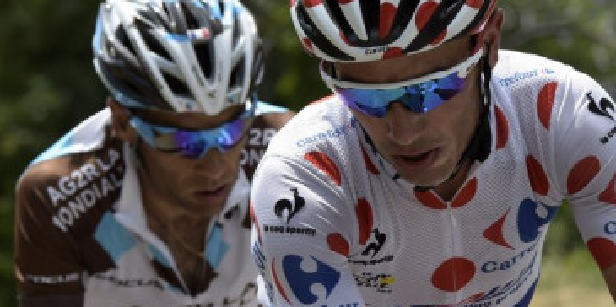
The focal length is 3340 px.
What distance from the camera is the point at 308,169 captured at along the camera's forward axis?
6.67 m

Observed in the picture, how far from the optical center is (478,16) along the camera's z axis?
6.53 meters

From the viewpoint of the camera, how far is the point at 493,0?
21.9 ft

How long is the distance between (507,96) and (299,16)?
0.57 meters

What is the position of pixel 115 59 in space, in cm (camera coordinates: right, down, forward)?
(-53, -26, 914)

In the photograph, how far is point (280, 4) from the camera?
41.5m

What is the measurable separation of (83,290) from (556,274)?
22.0 m

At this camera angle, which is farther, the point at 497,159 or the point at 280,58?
the point at 280,58

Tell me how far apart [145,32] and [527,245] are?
89.7 inches

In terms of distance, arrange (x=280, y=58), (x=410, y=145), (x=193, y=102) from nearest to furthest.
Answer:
(x=410, y=145) → (x=193, y=102) → (x=280, y=58)

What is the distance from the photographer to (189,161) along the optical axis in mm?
8850

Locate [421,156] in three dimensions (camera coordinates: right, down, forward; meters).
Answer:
(0.22, 0.00, 6.51)

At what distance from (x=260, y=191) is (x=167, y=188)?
241cm

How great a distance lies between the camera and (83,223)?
896 centimetres

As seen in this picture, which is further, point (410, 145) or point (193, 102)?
point (193, 102)

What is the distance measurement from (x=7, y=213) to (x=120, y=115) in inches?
1496

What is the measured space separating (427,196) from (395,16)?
65cm

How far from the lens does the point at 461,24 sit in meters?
6.45

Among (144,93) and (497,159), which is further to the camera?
(144,93)

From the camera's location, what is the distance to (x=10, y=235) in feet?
156

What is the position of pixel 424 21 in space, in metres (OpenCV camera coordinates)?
(0.22, -0.25, 6.31)

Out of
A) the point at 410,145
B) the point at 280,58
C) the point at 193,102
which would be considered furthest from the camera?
the point at 280,58

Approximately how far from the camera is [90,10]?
47.1 metres
